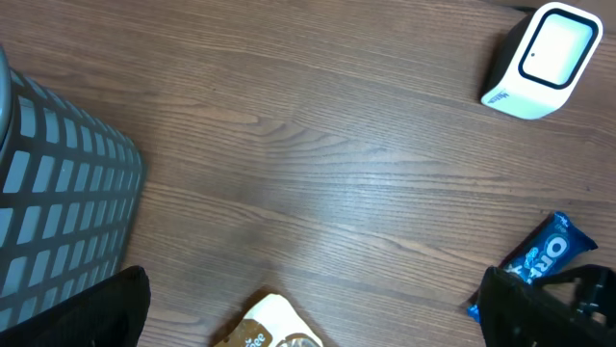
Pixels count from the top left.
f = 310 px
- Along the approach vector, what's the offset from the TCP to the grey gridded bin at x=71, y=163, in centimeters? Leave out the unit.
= 15
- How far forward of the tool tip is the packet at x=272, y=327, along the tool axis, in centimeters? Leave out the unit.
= 20
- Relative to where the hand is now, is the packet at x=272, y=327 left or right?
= left
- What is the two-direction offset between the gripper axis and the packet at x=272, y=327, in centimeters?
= left by 5; down by 28
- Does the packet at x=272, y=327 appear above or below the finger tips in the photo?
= below
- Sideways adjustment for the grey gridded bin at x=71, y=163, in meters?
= left by 0.18
